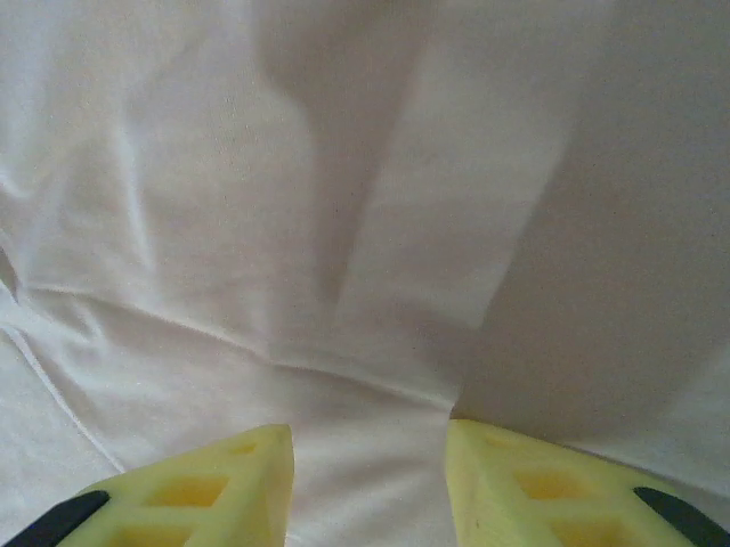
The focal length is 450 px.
Euclidean distance to the fabric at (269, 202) from fingertips ... 0.05 meters
